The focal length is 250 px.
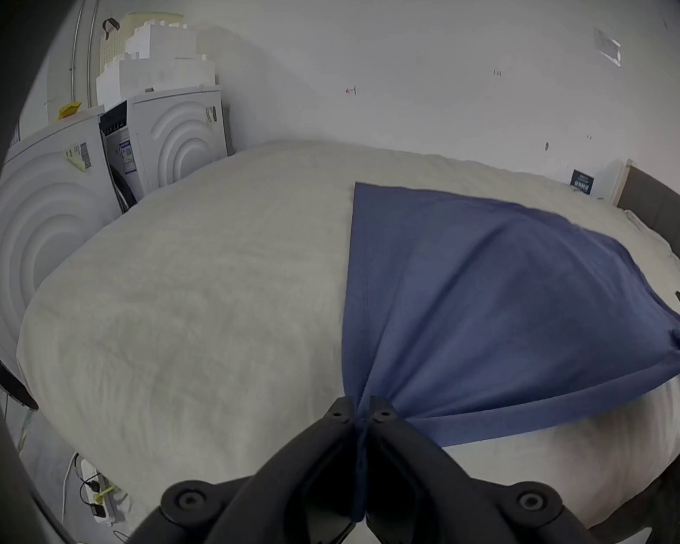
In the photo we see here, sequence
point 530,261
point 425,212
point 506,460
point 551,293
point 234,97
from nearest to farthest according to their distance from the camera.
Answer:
point 506,460
point 551,293
point 530,261
point 425,212
point 234,97

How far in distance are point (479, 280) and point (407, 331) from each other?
11.1 cm

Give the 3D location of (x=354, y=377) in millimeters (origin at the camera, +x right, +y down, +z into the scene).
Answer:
(10, 76, 169)

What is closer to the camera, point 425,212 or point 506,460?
point 506,460

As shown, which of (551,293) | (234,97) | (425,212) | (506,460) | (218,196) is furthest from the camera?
(234,97)

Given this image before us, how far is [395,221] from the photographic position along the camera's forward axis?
13.47 inches

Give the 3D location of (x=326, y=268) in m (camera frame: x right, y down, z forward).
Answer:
(-0.015, -0.005, 0.281)

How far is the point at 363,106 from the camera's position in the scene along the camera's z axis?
96.0 cm

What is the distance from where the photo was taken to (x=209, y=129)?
0.887 m

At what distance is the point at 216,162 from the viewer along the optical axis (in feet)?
2.545

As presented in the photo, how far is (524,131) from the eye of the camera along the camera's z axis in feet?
2.745

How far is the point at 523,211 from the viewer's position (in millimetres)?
415

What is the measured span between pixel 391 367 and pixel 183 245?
1.105 feet

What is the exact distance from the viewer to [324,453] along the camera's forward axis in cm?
6.3

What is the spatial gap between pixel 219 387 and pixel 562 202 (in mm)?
996

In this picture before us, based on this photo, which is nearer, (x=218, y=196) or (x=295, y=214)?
(x=295, y=214)

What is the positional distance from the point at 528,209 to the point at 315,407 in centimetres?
56.4

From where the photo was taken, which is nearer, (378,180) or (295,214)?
(295,214)

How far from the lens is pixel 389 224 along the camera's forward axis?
33.6 centimetres

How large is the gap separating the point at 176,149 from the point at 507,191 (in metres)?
1.113

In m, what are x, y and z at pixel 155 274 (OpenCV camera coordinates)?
(-0.248, -0.002, 0.273)

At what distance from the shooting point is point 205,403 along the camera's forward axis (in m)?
0.153

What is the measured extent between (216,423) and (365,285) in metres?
0.179
